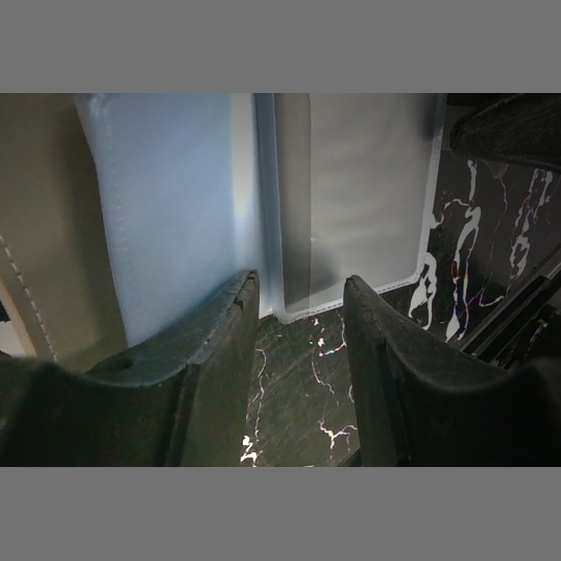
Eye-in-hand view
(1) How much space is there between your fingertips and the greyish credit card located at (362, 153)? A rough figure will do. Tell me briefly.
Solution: 47 millimeters in a straight line.
